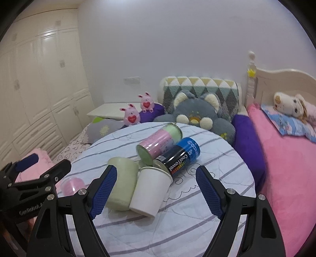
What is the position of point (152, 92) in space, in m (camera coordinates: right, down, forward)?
(-0.037, -0.490, 1.338)

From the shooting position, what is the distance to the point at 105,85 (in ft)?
5.177

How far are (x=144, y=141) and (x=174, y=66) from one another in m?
1.030

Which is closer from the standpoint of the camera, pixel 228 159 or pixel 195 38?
pixel 228 159

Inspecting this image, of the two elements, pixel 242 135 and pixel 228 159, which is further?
pixel 242 135

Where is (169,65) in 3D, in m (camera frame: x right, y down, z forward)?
(0.141, -0.695, 1.063)

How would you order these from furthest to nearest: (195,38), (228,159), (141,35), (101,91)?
1. (101,91)
2. (141,35)
3. (195,38)
4. (228,159)

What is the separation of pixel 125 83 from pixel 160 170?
145.8 centimetres

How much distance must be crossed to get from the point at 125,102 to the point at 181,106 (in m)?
0.959

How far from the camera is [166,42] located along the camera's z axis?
92.4 cm

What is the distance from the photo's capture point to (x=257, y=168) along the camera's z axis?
39.3 cm

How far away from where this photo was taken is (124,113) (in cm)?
130.4

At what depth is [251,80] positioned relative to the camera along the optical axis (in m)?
0.729

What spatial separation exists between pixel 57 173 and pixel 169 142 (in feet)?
0.899

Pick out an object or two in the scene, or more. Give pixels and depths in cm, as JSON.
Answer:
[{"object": "white cup", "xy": [150, 192], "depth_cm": 20.0}, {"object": "green cup", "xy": [122, 182], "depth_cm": 22.1}, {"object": "round striped table", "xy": [207, 227], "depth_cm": 16.4}]

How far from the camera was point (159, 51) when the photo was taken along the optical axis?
1012mm

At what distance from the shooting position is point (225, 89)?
81.8cm

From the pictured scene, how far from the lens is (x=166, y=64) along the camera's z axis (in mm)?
1068
